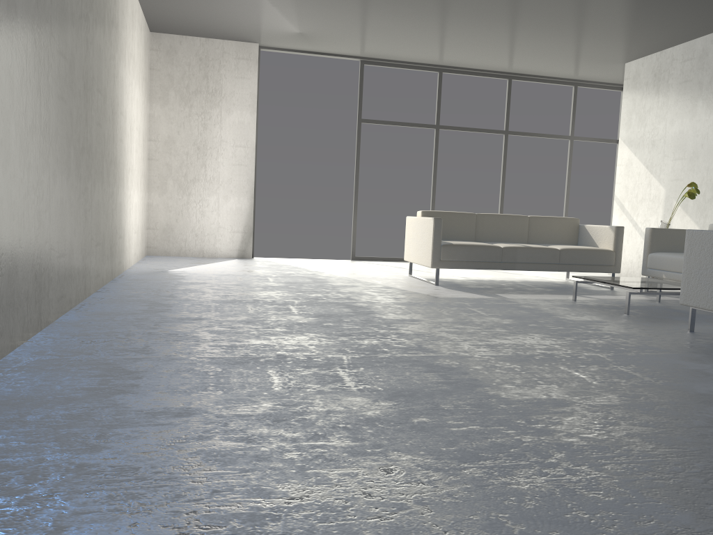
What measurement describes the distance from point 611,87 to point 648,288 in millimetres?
5180

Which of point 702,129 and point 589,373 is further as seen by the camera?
point 702,129

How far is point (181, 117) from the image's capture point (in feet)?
23.1

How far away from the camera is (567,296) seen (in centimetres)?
506

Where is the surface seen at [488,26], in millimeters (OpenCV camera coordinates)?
(1306, -2387, 6110)

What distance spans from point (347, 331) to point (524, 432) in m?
1.48

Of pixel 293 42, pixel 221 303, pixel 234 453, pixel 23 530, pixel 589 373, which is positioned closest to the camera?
pixel 23 530

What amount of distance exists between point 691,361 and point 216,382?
2.11 m

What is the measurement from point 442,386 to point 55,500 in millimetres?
1321

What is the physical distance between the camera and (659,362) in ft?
8.99

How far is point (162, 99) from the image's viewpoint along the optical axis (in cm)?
697

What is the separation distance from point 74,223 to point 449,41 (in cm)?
473

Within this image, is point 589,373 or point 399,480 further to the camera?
point 589,373

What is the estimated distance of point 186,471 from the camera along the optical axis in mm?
1389

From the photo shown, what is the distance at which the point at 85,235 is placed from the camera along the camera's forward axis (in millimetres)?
3724

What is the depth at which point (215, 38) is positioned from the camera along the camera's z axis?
23.1 ft

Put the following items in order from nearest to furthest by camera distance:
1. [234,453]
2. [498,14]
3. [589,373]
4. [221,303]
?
[234,453], [589,373], [221,303], [498,14]

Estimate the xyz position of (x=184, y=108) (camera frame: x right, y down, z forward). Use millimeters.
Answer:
(-1963, -1812, 7033)

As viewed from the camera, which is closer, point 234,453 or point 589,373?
point 234,453

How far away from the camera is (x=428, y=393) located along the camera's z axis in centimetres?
209

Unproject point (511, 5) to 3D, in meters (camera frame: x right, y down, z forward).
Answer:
(1.38, -2.33, 5.50)

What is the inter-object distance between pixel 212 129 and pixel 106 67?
2890mm

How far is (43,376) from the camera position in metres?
2.08
